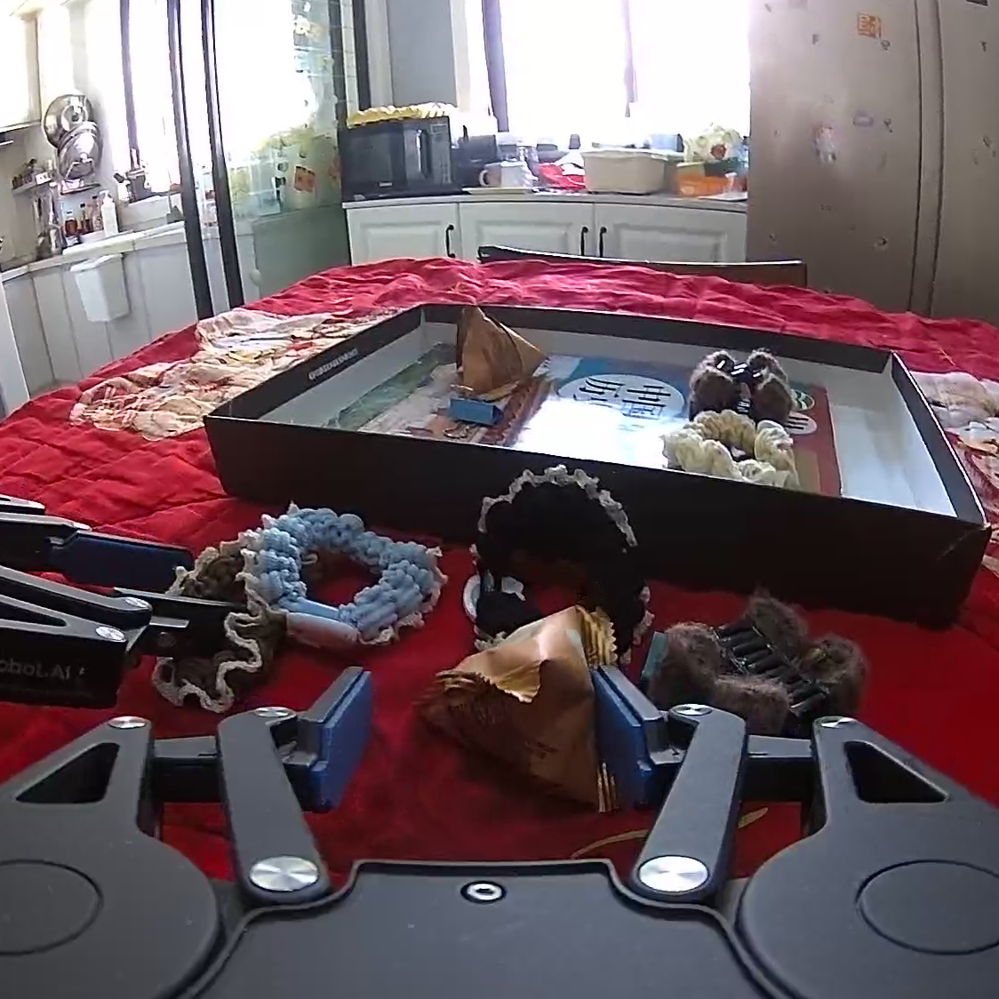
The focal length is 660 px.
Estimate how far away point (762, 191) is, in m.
1.231
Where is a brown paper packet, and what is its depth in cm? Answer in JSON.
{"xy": [492, 355], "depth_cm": 36.0}
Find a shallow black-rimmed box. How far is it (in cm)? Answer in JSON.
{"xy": [897, 548], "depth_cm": 18.3}
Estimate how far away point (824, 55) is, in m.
1.001
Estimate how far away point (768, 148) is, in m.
1.174
